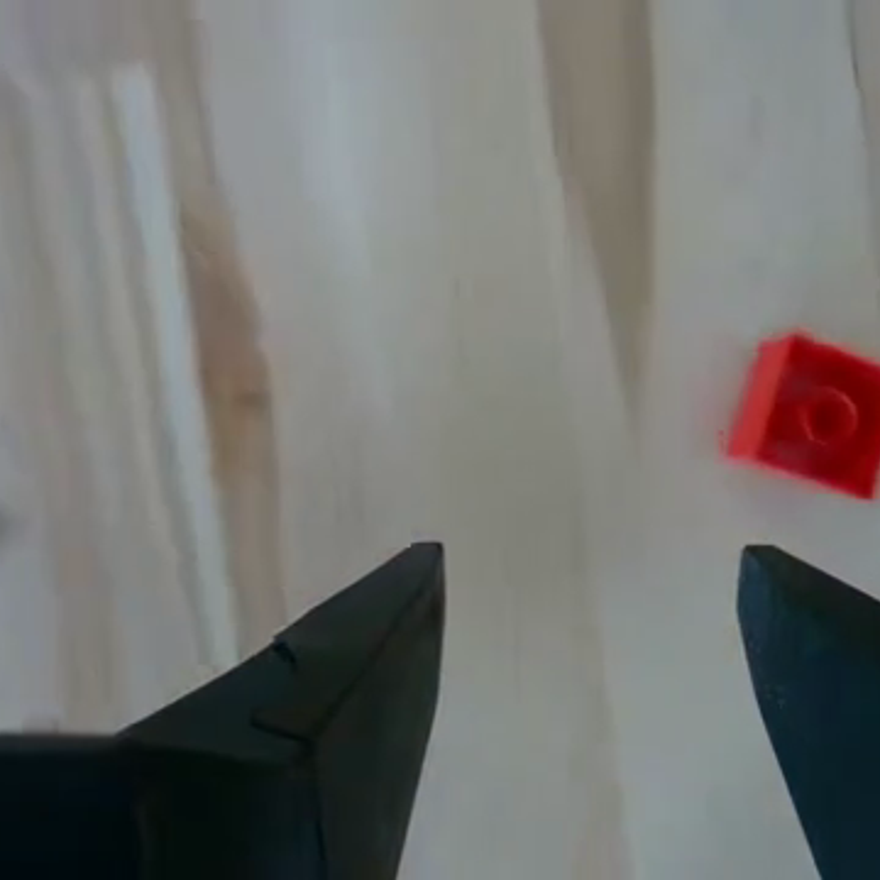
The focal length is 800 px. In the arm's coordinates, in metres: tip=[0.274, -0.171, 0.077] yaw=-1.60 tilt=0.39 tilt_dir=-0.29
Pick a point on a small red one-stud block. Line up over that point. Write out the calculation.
Small red one-stud block: at (812, 431)
Spot straight below the gripper: (536, 533)
Offset right in the picture ≈ 0.061 m
Offset up in the picture ≈ 0.025 m
Picture right, in the arm's axes = (cos(yaw), sin(yaw)) = (cos(-1.60), sin(-1.60)) = (-0.029, -1.000)
Picture up, in the arm's axes = (-sin(yaw), cos(yaw)) = (1.000, -0.029)
Move = offset right × picture right + offset up × picture up = 0.061 × (-0.029, -1.000) + 0.025 × (1.000, -0.029) = (0.023, -0.062) m
New position = tip + move = (0.274, -0.171) + (0.023, -0.062) = (0.297, -0.233) m
Length of the move = √(0.023² + (-0.062)²) = 0.066 m
Lined up already (within 0.02 m)? 0.066 ≥ 0.02, so no
